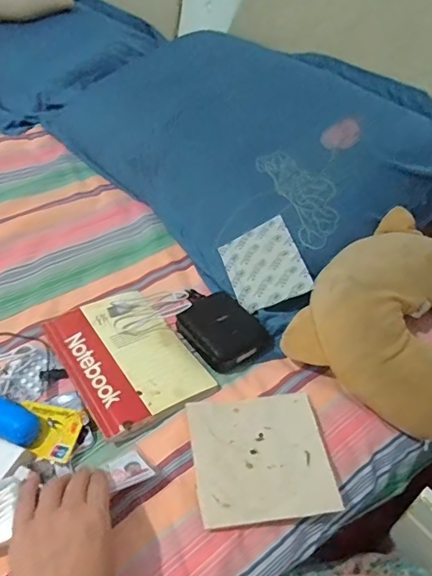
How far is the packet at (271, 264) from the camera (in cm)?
63.1
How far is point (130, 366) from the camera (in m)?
0.562
